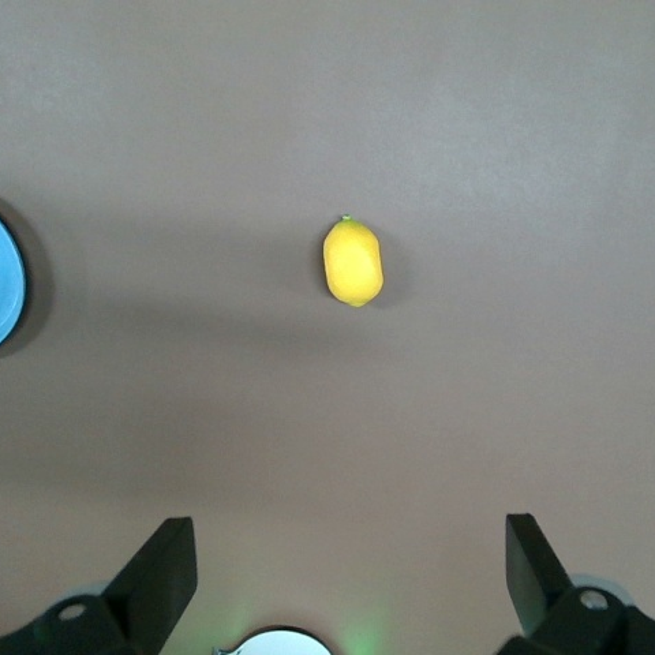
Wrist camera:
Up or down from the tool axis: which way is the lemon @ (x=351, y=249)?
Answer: up
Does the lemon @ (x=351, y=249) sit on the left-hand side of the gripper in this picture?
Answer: Yes
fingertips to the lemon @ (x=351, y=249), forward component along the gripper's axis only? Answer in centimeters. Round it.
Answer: 37
